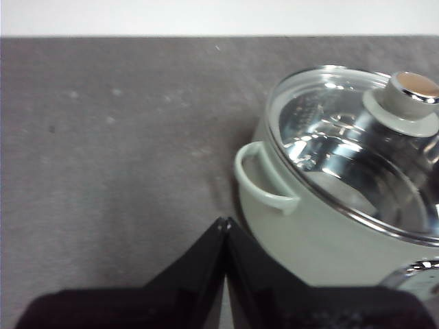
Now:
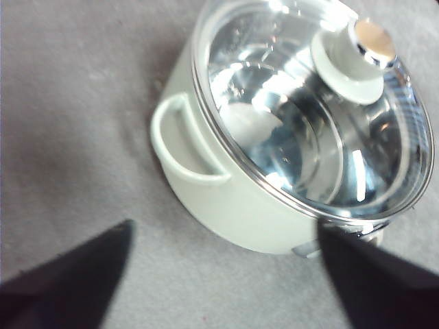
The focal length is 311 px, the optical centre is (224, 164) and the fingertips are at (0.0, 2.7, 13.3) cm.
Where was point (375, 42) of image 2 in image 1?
[417, 86]
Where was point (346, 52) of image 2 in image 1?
[395, 97]
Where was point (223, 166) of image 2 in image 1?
[293, 190]
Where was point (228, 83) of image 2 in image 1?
[301, 153]
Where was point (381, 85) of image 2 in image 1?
[435, 119]
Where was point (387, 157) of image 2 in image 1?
out of view
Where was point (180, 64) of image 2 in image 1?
[257, 130]
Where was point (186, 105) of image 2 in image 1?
[262, 149]
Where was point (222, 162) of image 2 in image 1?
[292, 187]
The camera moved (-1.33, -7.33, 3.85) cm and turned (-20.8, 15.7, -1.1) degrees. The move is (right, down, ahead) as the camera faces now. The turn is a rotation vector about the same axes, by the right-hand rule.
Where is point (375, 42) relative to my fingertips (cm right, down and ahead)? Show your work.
Same point in image 1: (417, 86)
Lens distortion: small
Corrected for the turn = (417, 86) rotated by (20.8, -15.7, 1.1) degrees = (336, -29)
Disparity in y = -29 - 42 = -71 px
Pixels from centre = -29 - 164 = -193 px
Depth = (focal length · move down - pixels from centre · move ahead) / disparity = (311 · (-7.33) - (-193) · 3.85) / (-71) = (-2279.63 - (-743.05)) / (-71) = -1536.58 / (-71) = 21.6 cm
Right of the camera = (x - centre x) · depth / focal length = (375 - 224) · 21.6 / 311 = 10.5 cm
Down from the camera = (y - centre y) · depth / focal length = (42 - 164) · 21.6 / 311 = -8.5 cm
From the fingertips = (right, down, depth) - fingertips = (10.5, -8.5, 21.6) - (0.0, 2.7, 13.3) = (10.5, -11.2, 8.3) cm
Between the fingers? no
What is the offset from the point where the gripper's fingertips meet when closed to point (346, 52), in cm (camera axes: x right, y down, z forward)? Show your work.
Same point in image 1: (395, 97)
Lens distortion: small
Corrected for the turn = (395, 97) rotated by (20.8, -15.7, 1.1) degrees = (315, -19)
Disparity in y = -19 - 52 = -71 px
Pixels from centre = -19 - 164 = -183 px
Depth = (focal length · move down - pixels from centre · move ahead) / disparity = (311 · (-7.33) - (-183) · 3.85) / (-71) = (-2279.63 - (-704.55)) / (-71) = -1575.08 / (-71) = 22.2 cm
Right of the camera = (x - centre x) · depth / focal length = (346 - 224) · 22.2 / 311 = 8.7 cm
Down from the camera = (y - centre y) · depth / focal length = (52 - 164) · 22.2 / 311 = -8.0 cm
From the fingertips = (right, down, depth) - fingertips = (8.7, -8.0, 22.2) - (0.0, 2.7, 13.3) = (8.7, -10.7, 8.9) cm
Between the fingers? no
